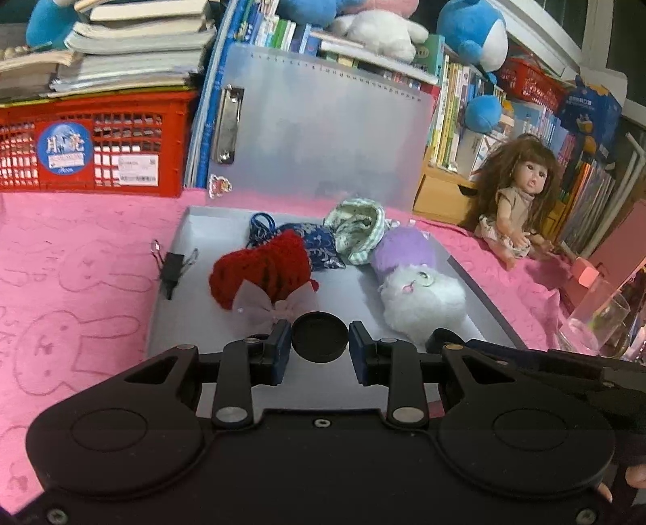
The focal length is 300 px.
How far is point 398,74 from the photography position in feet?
1.342

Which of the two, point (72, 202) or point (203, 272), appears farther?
point (72, 202)

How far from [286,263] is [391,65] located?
1.189 ft

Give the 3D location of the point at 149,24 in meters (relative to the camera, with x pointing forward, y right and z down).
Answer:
(0.235, -0.206, -0.276)

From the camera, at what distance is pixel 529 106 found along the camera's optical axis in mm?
509

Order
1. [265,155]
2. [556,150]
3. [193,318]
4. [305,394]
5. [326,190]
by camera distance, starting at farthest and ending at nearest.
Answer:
[556,150]
[326,190]
[265,155]
[193,318]
[305,394]

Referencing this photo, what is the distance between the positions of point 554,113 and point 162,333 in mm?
909

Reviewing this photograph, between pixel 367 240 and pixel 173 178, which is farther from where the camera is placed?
pixel 173 178

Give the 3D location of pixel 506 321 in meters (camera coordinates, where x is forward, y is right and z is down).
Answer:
(0.253, 0.182, 0.066)

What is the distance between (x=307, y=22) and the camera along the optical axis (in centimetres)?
35.8

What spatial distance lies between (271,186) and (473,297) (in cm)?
29.4

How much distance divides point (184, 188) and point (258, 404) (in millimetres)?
339

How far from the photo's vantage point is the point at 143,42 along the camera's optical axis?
0.244m

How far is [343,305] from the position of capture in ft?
0.883

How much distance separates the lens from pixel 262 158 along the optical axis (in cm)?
38.3

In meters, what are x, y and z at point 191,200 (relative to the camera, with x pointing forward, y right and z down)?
(0.375, -0.176, -0.073)

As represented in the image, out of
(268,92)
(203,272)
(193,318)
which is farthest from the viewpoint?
(268,92)

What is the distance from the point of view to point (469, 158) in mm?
518

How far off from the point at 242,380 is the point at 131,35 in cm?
39.5

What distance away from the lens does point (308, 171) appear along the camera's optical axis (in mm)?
418

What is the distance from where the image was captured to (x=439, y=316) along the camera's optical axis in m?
0.246

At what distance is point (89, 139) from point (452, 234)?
59.1cm
